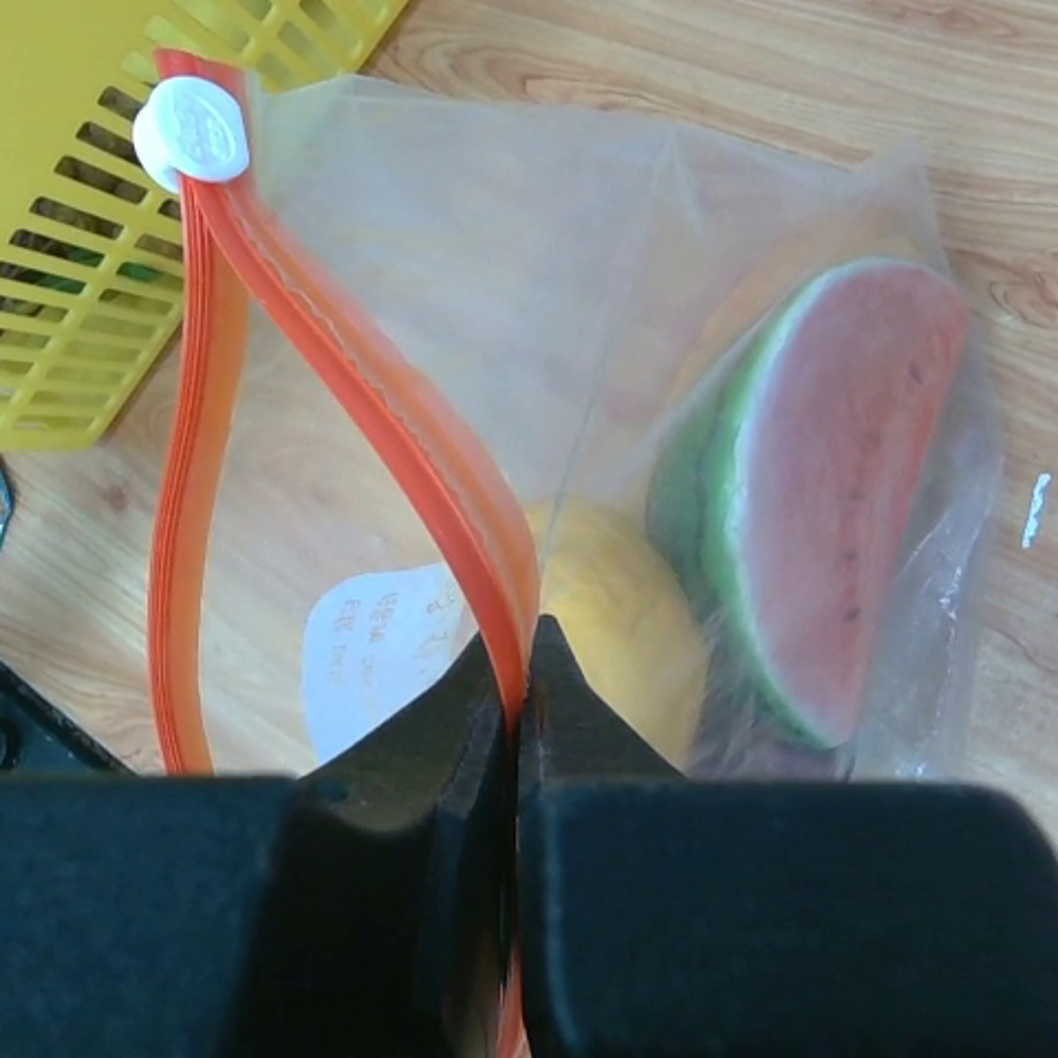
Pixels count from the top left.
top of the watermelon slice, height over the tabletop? about 7.9 centimetres
